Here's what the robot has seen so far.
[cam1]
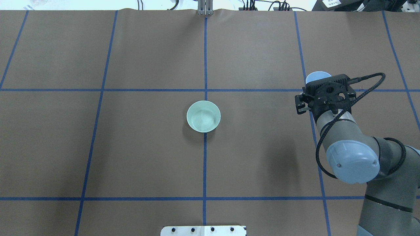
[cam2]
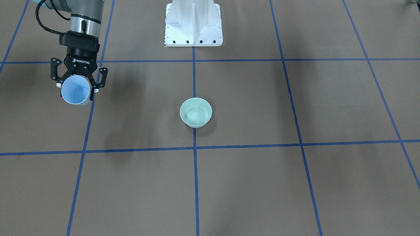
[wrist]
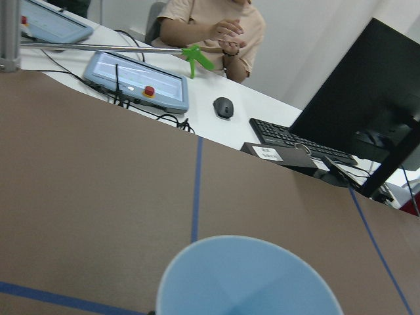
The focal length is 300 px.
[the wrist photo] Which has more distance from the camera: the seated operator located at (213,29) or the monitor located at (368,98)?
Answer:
seated operator
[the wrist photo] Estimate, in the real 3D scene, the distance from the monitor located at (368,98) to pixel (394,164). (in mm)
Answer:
198
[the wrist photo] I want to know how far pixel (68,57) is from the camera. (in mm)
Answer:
871
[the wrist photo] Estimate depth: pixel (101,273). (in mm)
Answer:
352
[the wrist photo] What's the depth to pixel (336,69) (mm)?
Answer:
687
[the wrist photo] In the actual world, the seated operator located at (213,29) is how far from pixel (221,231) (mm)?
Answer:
901
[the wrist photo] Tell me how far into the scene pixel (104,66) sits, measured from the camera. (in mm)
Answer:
873
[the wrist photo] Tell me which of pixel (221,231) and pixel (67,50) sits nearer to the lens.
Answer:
pixel (221,231)
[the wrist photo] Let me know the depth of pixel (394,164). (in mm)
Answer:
791
